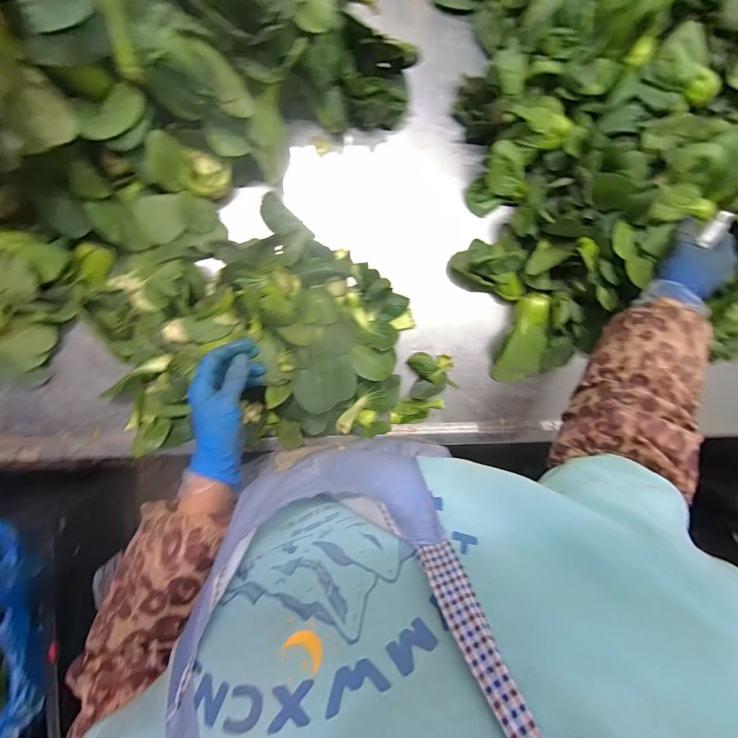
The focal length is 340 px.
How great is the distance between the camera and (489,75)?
434 millimetres

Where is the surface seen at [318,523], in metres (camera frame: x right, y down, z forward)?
(-0.040, 0.121, 0.265)

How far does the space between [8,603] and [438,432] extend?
1.930 ft

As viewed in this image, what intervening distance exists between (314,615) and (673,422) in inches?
15.38

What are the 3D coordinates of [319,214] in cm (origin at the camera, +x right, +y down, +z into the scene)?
(-7.3, -23.0, 50.3)

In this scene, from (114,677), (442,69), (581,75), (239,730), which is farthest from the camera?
(442,69)

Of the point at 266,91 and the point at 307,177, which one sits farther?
the point at 307,177

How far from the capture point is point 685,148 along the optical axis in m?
0.41

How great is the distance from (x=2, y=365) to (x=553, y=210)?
745 mm

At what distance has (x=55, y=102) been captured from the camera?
32.0cm

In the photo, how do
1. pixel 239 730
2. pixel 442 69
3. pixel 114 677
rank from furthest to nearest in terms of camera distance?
pixel 442 69
pixel 114 677
pixel 239 730

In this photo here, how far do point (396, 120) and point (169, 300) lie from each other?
1.294 feet

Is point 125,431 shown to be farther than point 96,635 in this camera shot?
Yes

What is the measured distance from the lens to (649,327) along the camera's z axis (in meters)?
0.38

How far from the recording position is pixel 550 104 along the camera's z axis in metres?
0.45

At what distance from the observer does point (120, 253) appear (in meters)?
0.45

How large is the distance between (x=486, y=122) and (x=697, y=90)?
22.8 centimetres

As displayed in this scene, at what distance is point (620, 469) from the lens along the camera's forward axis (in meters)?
0.32

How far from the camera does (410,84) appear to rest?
18.51 inches

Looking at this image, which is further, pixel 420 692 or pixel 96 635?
pixel 96 635

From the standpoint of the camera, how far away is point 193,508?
0.32m

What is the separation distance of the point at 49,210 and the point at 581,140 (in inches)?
25.55

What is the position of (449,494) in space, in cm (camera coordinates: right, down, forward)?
(6.6, 10.3, 27.7)
